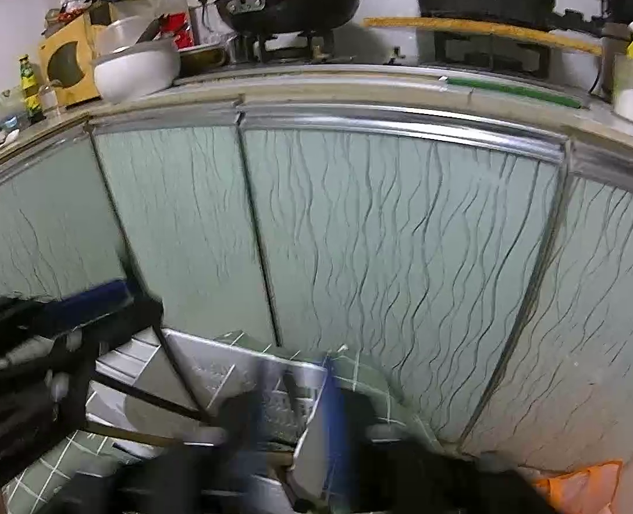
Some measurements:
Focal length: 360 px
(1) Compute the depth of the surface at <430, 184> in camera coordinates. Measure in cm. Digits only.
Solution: 42.9
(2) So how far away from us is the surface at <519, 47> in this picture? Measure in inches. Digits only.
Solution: 20.0
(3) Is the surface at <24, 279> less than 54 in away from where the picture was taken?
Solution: yes
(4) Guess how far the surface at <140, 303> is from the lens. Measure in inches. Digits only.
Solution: 5.8
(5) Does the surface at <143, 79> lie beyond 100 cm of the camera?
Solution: no
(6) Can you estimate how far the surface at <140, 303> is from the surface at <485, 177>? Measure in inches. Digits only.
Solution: 15.3
